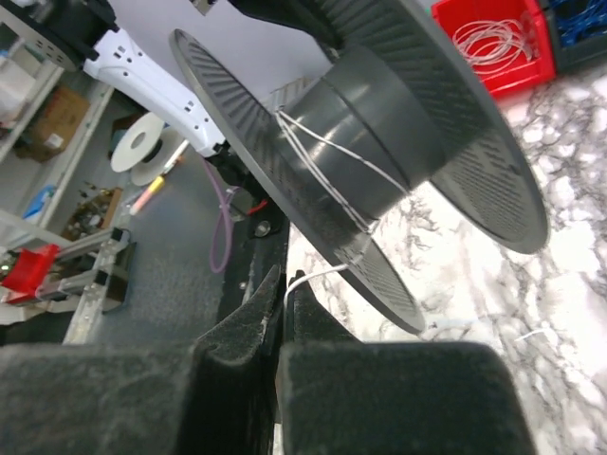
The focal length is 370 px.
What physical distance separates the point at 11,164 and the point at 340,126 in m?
2.802

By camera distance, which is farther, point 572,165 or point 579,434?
point 572,165

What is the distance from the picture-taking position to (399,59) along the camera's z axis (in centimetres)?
15.9

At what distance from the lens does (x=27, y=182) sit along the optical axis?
7.608ft

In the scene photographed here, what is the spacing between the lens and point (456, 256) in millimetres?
436

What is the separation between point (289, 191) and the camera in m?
0.148

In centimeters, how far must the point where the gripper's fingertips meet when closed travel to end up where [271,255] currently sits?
45.6

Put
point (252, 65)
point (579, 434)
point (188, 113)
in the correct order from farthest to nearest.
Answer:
point (252, 65) > point (188, 113) > point (579, 434)

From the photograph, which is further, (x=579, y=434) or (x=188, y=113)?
(x=188, y=113)

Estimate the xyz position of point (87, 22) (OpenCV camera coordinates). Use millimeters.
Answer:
(-265, -252, 445)

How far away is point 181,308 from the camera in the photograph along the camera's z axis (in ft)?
2.161

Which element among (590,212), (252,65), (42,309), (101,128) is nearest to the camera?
(590,212)

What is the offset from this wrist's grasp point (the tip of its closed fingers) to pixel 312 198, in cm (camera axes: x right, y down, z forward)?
(0.9, -3.4, 1.7)

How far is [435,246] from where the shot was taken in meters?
0.456

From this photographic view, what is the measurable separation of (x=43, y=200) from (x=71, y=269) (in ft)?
4.342

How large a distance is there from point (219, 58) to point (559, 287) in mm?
746

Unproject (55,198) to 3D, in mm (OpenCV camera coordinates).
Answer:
(-1361, -172, 1994)

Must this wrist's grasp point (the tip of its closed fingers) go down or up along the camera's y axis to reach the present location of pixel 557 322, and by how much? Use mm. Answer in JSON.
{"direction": "down", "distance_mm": 69}

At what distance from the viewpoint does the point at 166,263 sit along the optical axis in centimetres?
75.4

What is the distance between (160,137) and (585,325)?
1008 millimetres

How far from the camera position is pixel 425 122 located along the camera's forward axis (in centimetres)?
16.9

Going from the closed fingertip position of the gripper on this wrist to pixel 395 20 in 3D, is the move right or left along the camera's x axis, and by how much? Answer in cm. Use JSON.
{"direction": "right", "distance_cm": 4.0}

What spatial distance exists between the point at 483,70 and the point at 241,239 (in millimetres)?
467

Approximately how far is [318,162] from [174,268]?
623mm

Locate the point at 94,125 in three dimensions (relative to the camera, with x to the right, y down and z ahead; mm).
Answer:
(-1324, -654, 2299)

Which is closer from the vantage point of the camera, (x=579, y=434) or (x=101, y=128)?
(x=579, y=434)

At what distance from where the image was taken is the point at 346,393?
0.101 ft
